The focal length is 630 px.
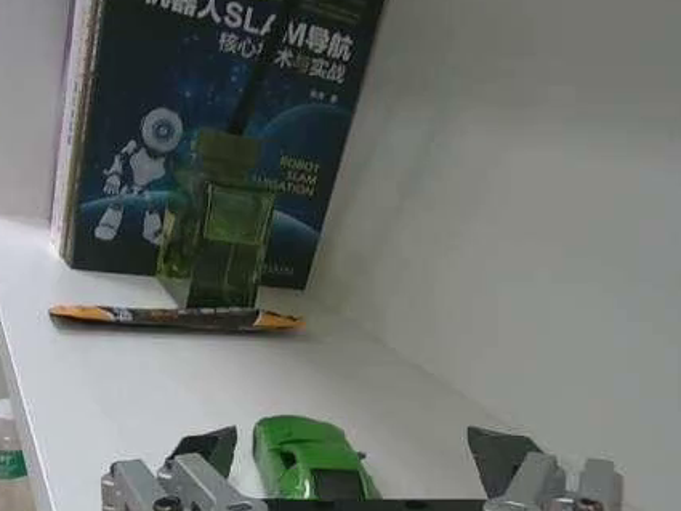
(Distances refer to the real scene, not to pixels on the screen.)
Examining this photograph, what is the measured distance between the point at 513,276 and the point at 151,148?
259 millimetres

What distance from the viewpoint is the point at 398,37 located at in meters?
0.46

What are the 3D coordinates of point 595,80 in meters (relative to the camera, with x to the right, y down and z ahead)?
(0.126, -0.086, 0.321)

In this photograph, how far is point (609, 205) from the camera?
30.7cm

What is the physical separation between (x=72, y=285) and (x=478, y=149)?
272mm

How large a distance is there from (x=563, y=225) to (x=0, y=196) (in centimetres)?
46.7

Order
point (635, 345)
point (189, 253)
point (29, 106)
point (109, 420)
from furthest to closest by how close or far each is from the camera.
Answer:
point (29, 106) > point (189, 253) > point (635, 345) > point (109, 420)

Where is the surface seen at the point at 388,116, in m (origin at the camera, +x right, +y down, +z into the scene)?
(0.034, -0.098, 0.456)

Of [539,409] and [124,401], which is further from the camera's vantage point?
[539,409]

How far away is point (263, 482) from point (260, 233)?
19.5 centimetres

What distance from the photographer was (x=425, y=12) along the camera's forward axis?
1.421ft

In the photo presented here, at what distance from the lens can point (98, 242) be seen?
44.2cm

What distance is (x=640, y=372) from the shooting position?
0.936 ft

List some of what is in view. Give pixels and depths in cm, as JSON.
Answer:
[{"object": "books", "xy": [221, 104], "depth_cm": 45.2}, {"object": "green bottle", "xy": [215, 237], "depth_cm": 38.7}]

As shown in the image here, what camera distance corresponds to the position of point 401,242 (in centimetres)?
43.3

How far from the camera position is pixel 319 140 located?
1.601 ft

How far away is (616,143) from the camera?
1.010ft

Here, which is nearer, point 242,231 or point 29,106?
point 242,231
